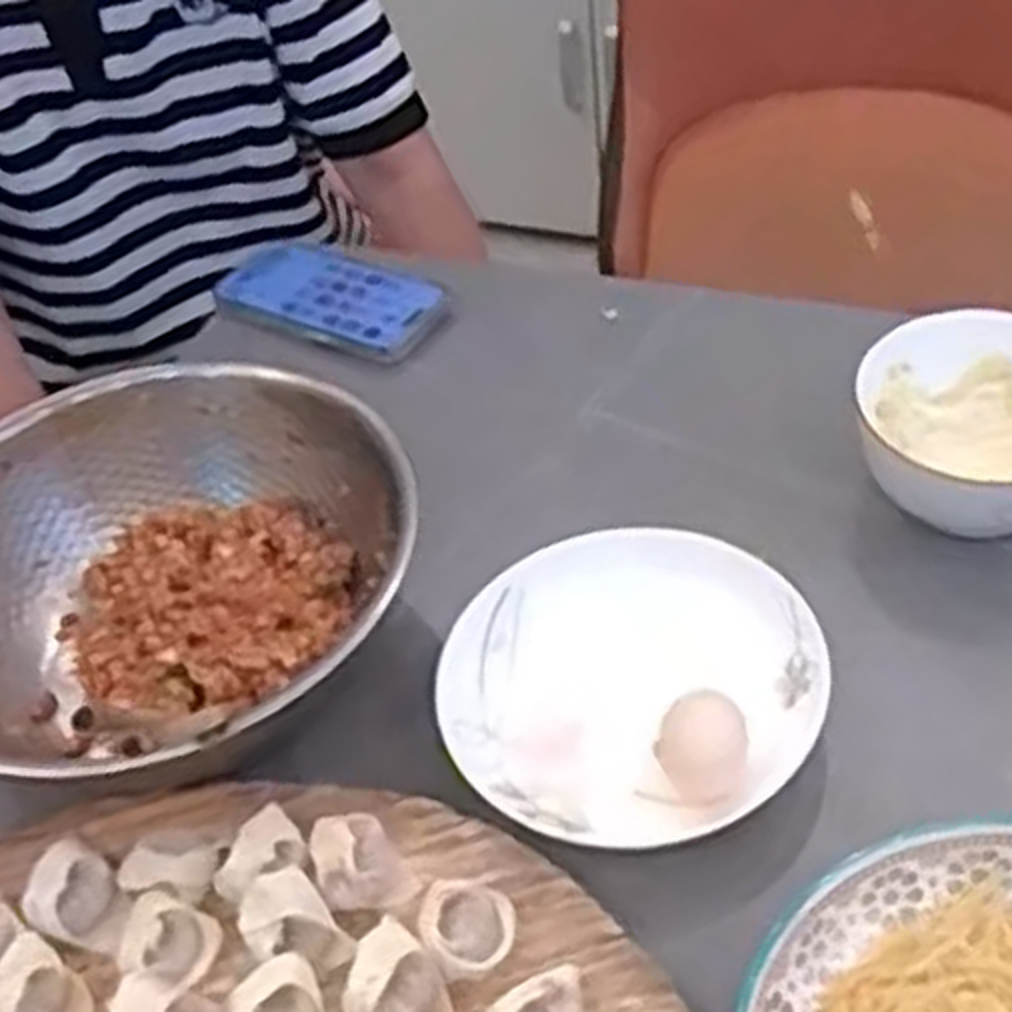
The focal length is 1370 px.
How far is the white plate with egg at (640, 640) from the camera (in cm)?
63.5
